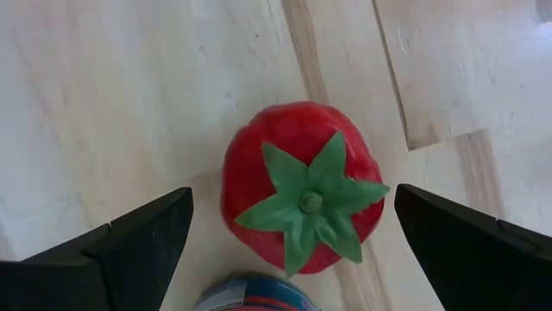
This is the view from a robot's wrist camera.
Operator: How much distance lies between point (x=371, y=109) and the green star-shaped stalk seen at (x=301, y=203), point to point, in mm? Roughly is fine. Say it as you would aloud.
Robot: seventy-nine millimetres
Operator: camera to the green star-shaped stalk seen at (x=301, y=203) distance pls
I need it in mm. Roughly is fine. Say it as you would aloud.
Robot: ninety millimetres
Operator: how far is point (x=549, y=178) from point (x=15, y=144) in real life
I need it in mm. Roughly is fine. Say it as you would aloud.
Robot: two hundred eighty-six millimetres
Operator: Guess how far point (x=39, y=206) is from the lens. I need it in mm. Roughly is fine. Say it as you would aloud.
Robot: one hundred fifty millimetres
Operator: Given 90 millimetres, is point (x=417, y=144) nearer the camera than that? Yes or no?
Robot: no
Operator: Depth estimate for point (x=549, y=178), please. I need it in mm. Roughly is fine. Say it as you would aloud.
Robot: one hundred fifty millimetres
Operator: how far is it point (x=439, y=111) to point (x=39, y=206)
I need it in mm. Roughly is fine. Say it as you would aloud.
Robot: two hundred twenty millimetres
